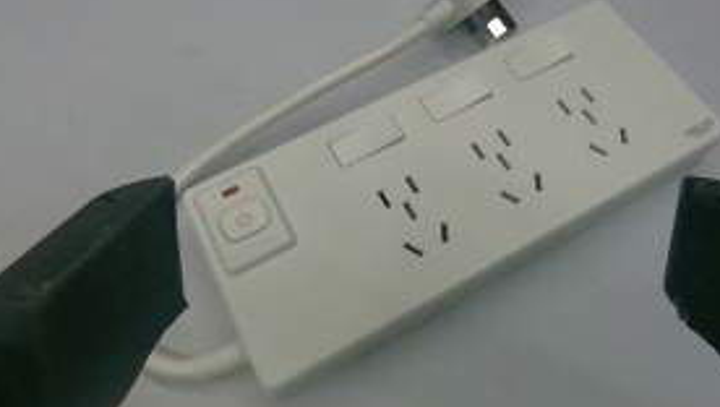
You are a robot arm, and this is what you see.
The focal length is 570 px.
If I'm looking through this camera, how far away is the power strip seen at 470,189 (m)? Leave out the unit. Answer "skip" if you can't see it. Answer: 0.223
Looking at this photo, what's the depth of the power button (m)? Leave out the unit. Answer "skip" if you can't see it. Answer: 0.216
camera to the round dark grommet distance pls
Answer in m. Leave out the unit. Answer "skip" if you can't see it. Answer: skip
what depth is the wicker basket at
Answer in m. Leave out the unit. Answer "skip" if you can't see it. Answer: skip
